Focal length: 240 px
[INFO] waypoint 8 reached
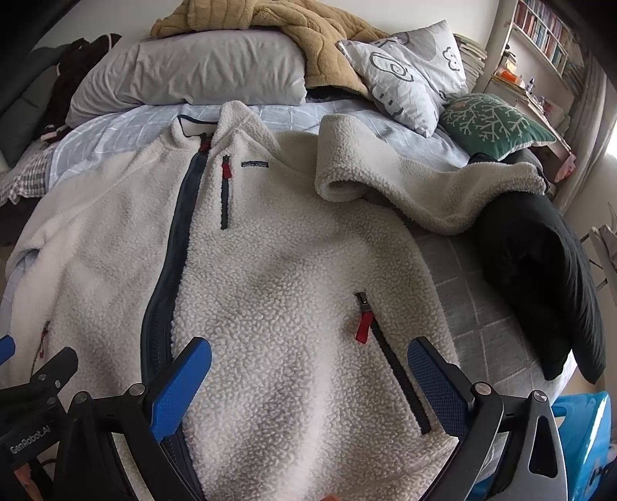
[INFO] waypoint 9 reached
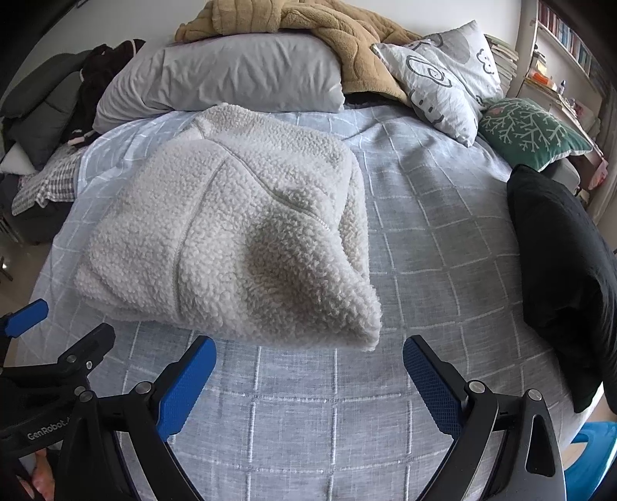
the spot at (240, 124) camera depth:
25.3 centimetres
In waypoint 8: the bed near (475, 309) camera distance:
20.8 centimetres
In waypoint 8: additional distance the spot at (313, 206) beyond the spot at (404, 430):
12.8 centimetres
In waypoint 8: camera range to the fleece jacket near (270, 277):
20.5 centimetres
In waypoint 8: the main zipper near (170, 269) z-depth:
18.8 centimetres
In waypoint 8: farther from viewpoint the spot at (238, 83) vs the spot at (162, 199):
The spot at (238, 83)
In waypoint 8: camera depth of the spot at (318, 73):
43.2 centimetres
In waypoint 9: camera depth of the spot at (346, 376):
19.4 centimetres
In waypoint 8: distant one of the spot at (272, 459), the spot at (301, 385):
The spot at (301, 385)
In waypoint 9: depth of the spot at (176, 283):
13.6 centimetres
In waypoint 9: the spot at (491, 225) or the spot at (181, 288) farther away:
The spot at (491, 225)
